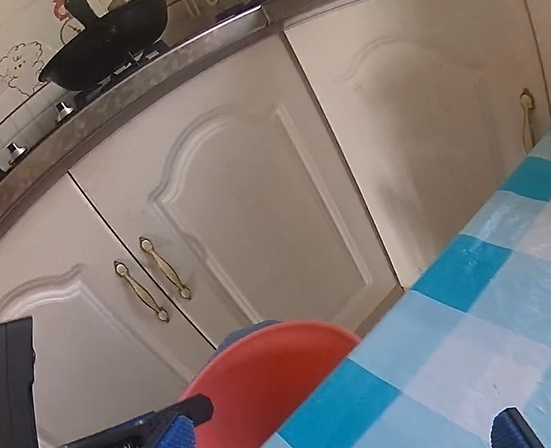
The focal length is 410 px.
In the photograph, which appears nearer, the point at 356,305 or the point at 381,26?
the point at 381,26

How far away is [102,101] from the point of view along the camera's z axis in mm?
509

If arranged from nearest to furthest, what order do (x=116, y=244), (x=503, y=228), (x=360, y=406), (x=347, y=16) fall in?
1. (x=360, y=406)
2. (x=503, y=228)
3. (x=347, y=16)
4. (x=116, y=244)

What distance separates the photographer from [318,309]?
80.6 cm

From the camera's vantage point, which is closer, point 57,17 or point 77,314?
point 77,314

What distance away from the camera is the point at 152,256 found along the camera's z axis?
605 millimetres

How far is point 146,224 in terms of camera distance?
0.595 meters

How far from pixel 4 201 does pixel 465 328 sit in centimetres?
54.1

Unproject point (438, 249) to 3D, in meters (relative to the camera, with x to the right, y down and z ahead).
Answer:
(0.307, 0.043, 0.725)

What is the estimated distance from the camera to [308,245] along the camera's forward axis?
766mm

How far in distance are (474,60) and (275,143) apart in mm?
362

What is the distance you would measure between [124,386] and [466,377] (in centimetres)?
58.7

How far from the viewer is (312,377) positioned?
0.398 m

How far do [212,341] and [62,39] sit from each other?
0.874m

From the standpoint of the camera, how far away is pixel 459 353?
0.176m

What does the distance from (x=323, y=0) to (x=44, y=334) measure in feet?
2.053

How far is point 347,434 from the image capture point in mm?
170

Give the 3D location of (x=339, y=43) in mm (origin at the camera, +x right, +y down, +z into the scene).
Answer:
(87, -284, 582)

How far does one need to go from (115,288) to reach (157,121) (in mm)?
253

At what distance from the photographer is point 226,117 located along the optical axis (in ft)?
2.100

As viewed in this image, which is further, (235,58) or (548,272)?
(235,58)

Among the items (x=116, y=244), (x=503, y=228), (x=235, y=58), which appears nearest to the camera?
(x=503, y=228)

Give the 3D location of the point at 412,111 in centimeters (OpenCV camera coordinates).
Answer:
(19.3, -17.3, 56.2)
